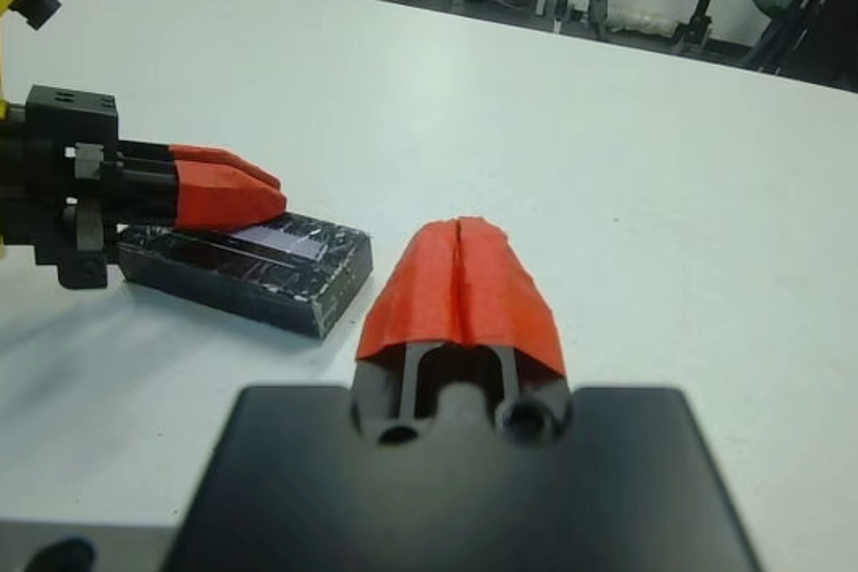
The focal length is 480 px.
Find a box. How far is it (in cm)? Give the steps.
Location: (288, 272)
Endpoints: (129, 227), (357, 289)
Apparent span = sqrt((357 - 129)**2 + (289 - 227)**2) = 236 px
Physical span ~ 11.3 cm
Depth = focal length * physical span / apparent span = 480 * 11.3 / 236 = 23.0 cm
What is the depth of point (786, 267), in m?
0.29
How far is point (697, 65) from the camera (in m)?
0.57
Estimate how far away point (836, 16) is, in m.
1.53
